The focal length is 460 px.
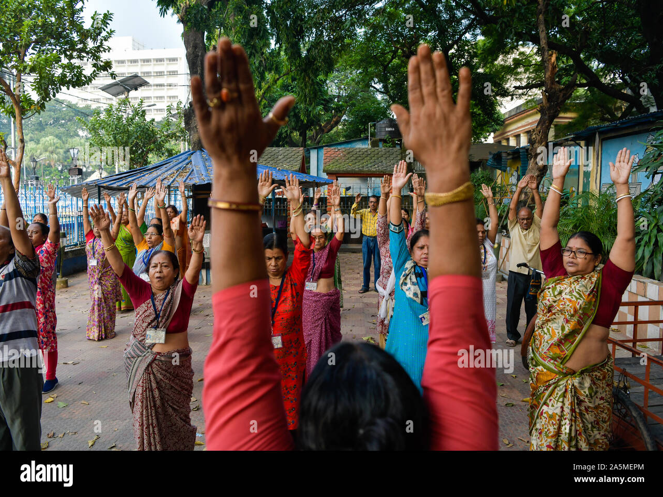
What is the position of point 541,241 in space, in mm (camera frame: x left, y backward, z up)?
(-1399, -3070, 47)

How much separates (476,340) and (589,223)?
7.47 metres

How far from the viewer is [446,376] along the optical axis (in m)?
0.93

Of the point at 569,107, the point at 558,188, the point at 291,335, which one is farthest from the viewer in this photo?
the point at 569,107

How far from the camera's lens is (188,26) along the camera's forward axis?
12.6 m

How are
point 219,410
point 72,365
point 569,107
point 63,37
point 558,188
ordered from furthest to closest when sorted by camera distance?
point 569,107
point 63,37
point 72,365
point 558,188
point 219,410

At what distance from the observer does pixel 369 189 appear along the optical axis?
1720cm

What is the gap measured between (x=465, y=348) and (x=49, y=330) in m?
5.27

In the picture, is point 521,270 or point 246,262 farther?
point 521,270

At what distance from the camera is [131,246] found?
7.70 m

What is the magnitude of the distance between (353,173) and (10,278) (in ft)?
42.2

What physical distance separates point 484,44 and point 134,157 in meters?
14.3

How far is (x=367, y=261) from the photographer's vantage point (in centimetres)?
988

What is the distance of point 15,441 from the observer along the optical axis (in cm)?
285

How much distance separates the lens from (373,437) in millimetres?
812

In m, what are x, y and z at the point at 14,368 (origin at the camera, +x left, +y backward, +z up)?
(1.96, -2.85, -0.74)

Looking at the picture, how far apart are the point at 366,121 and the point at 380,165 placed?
10.8 meters

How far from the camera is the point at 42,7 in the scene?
886 centimetres

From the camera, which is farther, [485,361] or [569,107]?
[569,107]

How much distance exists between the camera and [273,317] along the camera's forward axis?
3.43m

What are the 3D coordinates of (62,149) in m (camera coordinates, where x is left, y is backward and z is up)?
(33.32, -56.96, 12.19)

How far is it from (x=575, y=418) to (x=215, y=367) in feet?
8.30

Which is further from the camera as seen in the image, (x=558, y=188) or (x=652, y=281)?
(x=652, y=281)
